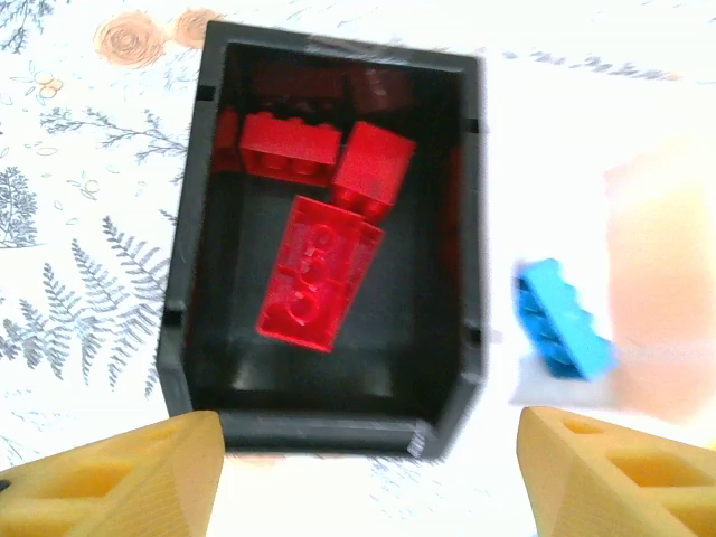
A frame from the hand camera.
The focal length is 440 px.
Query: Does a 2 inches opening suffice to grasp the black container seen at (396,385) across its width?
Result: No
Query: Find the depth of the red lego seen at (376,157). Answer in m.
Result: 0.224 metres
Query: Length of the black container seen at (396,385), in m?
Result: 0.179 metres
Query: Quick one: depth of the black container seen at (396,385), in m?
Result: 0.236 metres
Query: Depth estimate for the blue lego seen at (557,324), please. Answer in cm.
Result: 21.9 centimetres
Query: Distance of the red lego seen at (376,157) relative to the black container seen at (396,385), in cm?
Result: 12.2 centimetres
